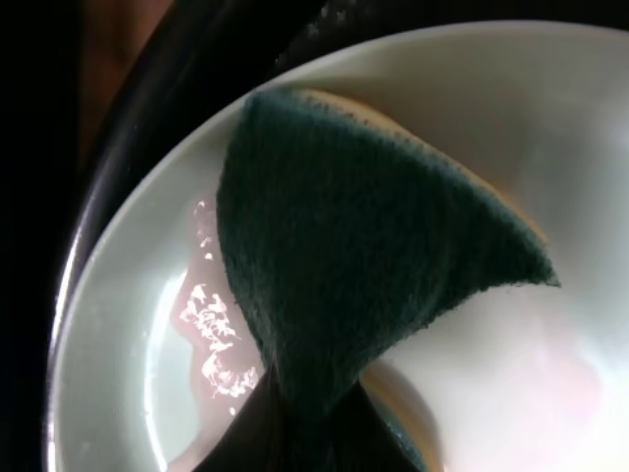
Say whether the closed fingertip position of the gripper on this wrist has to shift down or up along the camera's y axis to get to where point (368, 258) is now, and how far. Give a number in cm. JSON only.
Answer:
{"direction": "up", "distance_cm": 3.0}

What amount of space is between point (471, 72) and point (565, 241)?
0.141 ft

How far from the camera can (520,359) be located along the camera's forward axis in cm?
10.2

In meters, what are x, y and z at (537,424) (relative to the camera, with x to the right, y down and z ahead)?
(0.055, 0.047, 0.106)

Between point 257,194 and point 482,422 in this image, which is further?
point 482,422

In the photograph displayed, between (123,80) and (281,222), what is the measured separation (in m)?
0.052

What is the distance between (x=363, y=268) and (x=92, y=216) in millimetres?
65

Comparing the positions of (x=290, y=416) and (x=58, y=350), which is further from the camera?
(x=58, y=350)

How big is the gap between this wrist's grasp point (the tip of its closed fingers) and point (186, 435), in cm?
3.9

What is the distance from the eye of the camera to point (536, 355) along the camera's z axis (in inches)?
4.01

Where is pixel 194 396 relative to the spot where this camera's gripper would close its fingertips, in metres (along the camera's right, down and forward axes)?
(-0.028, 0.007, 0.012)

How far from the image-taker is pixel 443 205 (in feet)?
0.261

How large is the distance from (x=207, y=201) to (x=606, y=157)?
0.085m

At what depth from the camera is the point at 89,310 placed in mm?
99

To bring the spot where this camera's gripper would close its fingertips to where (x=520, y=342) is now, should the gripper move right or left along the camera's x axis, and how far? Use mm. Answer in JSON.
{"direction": "right", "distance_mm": 51}

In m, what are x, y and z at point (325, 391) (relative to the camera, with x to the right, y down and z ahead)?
(0.002, 0.028, 0.076)

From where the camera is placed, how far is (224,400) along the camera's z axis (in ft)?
0.349

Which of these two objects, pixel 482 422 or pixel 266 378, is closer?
pixel 266 378

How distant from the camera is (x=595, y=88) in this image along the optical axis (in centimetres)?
8.4

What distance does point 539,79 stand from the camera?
0.279 ft

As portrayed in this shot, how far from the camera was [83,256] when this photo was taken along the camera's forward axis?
0.100 metres

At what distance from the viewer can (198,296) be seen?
0.333 feet

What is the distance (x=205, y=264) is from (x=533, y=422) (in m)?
0.090

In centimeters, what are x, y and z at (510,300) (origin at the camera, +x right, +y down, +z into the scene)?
(4.5, 1.5, 9.8)

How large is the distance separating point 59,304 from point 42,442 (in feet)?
0.155
